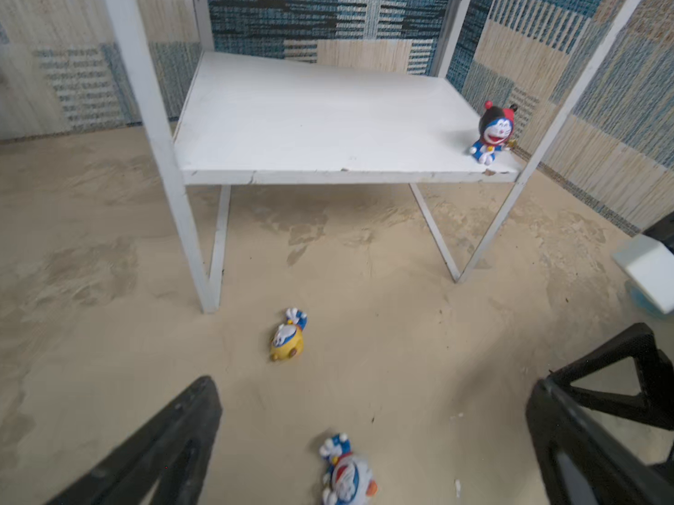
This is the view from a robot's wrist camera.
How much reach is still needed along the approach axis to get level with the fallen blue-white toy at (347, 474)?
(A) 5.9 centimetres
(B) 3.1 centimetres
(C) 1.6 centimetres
A
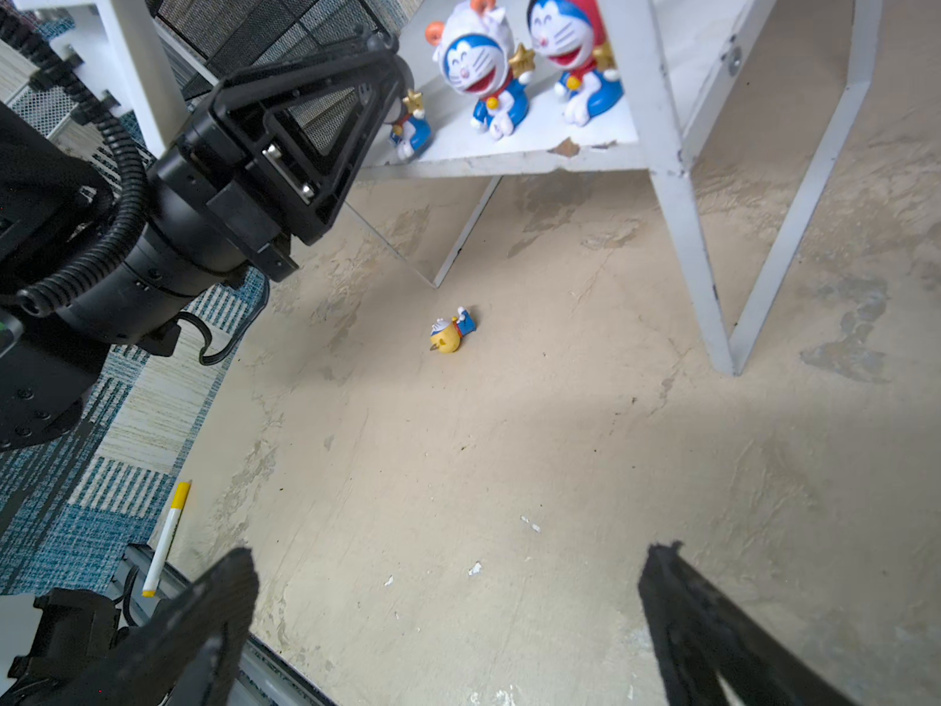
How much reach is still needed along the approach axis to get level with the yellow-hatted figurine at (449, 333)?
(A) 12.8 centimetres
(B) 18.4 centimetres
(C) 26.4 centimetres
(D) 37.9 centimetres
C
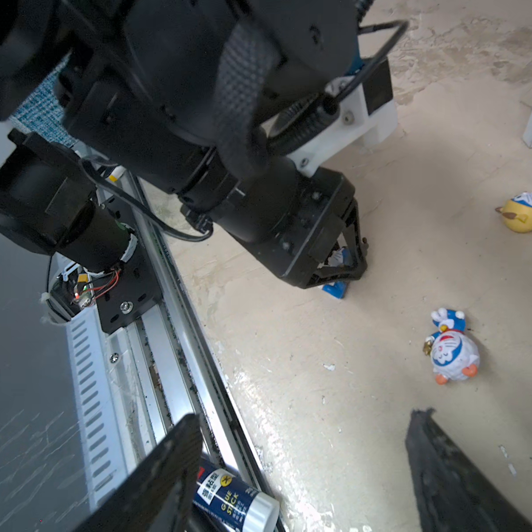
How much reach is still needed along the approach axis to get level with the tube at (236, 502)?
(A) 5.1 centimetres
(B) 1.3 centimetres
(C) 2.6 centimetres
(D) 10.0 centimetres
A
